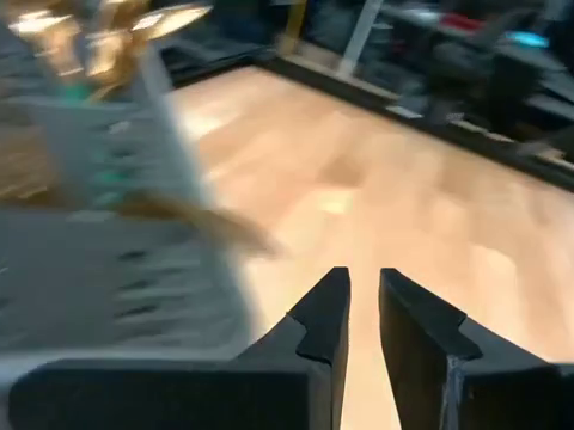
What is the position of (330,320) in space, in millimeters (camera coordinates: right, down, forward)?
(8, 20, 72)

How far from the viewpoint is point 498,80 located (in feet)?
2.994

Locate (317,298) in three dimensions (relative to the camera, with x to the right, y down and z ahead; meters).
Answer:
(0.007, 0.018, 0.083)

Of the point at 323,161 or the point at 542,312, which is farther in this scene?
the point at 323,161

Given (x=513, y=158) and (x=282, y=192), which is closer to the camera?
(x=282, y=192)

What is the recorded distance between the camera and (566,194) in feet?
1.990

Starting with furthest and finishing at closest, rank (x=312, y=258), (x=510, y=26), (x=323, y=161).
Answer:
(x=510, y=26) → (x=323, y=161) → (x=312, y=258)

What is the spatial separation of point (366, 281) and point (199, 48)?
19.64 inches

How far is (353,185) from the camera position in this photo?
450 mm

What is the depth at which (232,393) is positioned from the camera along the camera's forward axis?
35 mm

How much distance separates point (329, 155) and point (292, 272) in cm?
23.3

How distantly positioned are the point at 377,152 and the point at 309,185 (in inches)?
6.70

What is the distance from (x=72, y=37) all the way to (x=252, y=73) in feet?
1.570

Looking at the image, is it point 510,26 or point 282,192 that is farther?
point 510,26

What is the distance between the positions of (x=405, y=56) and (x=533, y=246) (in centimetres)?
68.4

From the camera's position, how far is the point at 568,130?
0.598 m

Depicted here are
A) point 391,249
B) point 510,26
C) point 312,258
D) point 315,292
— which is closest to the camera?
point 315,292

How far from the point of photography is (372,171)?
496 mm

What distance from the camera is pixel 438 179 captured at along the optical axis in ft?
1.725

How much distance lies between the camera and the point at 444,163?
0.581m

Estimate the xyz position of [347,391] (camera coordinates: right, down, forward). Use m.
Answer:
(0.038, 0.110, 0.237)

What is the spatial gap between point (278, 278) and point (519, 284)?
9.78 inches

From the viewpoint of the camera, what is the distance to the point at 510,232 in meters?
0.453
